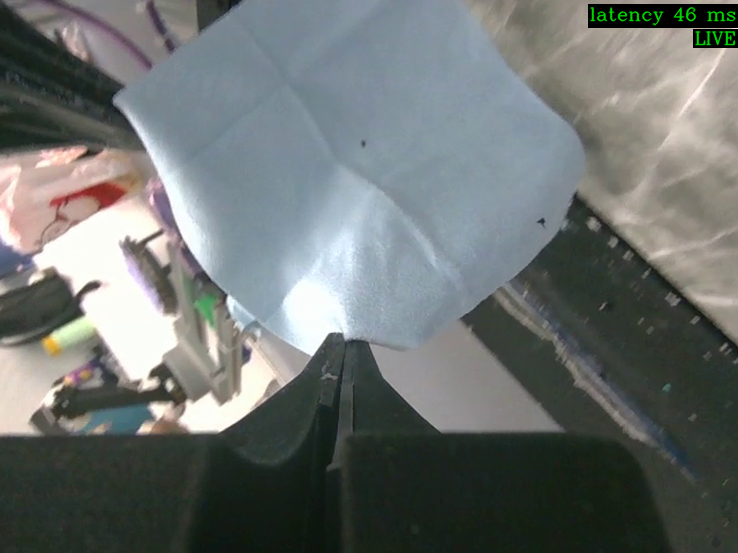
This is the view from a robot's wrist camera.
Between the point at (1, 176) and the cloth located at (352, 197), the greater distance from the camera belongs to the point at (1, 176).
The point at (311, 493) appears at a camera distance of 5.0 cm.
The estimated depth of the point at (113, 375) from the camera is 225.9 cm.
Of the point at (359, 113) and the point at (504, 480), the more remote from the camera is the point at (359, 113).
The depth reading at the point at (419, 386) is 38.7 cm.
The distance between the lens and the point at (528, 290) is 25.2 cm.
